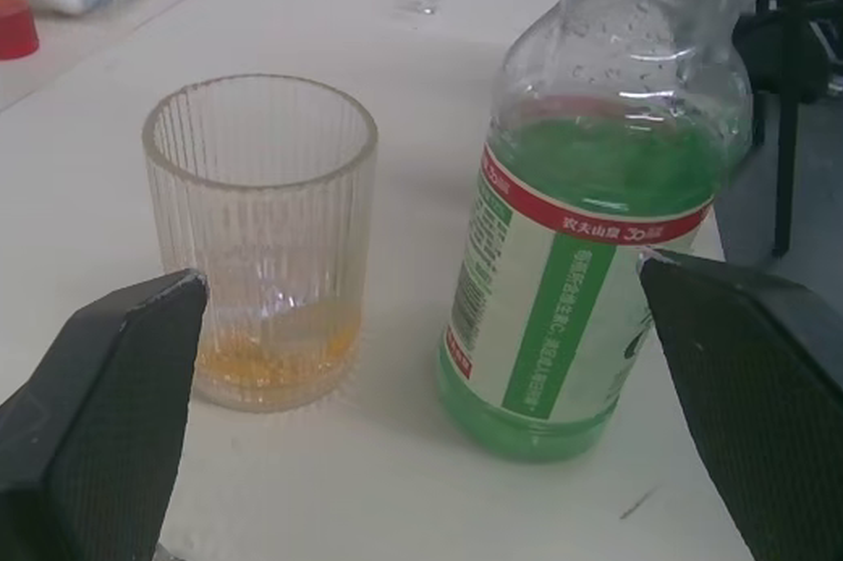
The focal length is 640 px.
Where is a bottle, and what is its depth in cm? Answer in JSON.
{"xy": [618, 130], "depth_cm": 14.6}
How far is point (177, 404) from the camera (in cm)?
8.4
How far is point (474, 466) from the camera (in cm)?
20.0
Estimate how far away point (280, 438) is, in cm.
20.7
